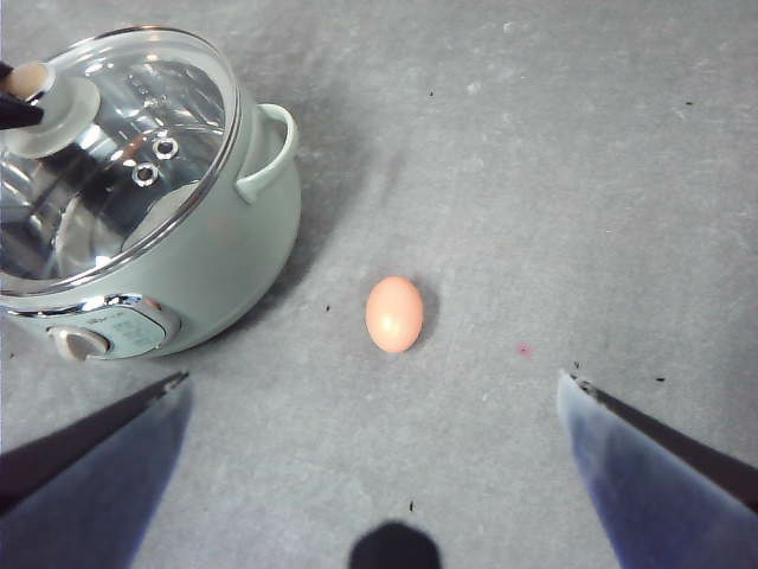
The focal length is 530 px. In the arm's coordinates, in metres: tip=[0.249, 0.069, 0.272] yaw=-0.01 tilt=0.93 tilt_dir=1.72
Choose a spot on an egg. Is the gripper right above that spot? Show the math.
Egg: pixel (394, 314)
Where the gripper would land: (468, 536)
Offset right in the image ≈ -0.039 m
Offset up in the image ≈ 0.139 m
Image right, in the arm's axes = (cos(yaw), sin(yaw)) = (cos(-0.01), sin(-0.01)) = (1.000, -0.010)
Image up, in the arm's axes = (-sin(yaw), cos(yaw)) = (0.010, 1.000)
Move = offset right × image right + offset up × image up = -0.039 × (1.000, -0.010) + 0.139 × (0.010, 1.000) = (-0.038, 0.139) m
Target = tip + move = (0.249, 0.069) + (-0.038, 0.139) = (0.211, 0.208) m
Distance to move = √((-0.038)² + 0.139²) = 0.144 m
Lined up (within 0.02 m)? 0.144 ≥ 0.02, so no
